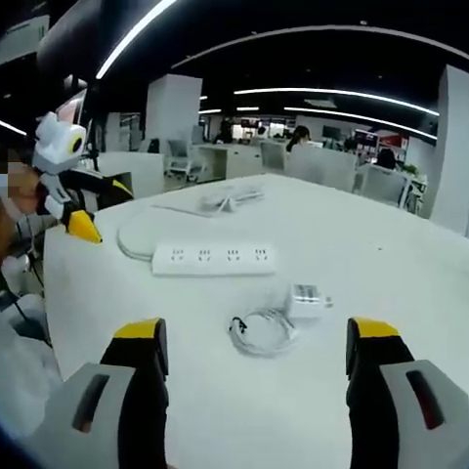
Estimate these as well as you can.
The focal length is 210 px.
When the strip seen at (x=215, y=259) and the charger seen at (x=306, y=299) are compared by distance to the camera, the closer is the charger.
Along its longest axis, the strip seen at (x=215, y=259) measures 20.6 centimeters.
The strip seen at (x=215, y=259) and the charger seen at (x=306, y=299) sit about 15.7 centimeters from each other.
